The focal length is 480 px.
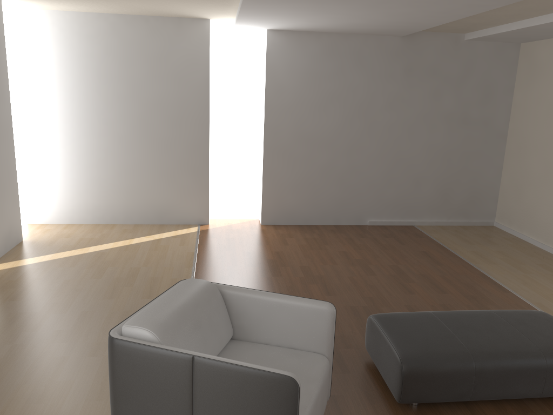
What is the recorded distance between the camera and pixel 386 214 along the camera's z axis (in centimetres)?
670

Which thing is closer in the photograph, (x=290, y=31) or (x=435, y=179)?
(x=290, y=31)

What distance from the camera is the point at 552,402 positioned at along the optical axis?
9.39 feet

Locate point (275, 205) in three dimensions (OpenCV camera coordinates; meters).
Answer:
(-0.01, -0.03, 6.48)

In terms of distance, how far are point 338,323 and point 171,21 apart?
414 centimetres

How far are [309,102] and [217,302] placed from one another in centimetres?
412

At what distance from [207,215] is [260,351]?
3952mm

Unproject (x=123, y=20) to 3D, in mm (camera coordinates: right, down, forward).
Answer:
(-1826, -2232, 5711)

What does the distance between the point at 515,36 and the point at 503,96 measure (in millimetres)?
975

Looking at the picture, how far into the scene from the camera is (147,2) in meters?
4.87

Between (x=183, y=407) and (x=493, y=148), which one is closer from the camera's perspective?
(x=183, y=407)

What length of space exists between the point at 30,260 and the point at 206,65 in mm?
3018

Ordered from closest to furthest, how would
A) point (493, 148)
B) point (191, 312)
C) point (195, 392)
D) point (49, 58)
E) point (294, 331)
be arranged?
point (195, 392)
point (191, 312)
point (294, 331)
point (49, 58)
point (493, 148)

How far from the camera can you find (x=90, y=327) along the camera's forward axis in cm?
354

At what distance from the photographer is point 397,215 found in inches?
265

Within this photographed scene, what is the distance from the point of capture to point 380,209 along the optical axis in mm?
6673

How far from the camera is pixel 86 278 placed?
4.45 metres

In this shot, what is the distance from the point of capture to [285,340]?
2640mm

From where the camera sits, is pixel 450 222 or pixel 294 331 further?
pixel 450 222

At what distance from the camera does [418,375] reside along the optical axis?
8.66 feet

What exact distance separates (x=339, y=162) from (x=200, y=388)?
478cm

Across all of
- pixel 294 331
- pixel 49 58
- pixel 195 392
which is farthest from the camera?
pixel 49 58

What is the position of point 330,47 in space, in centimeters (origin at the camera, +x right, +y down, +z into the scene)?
(68, -203, 608)
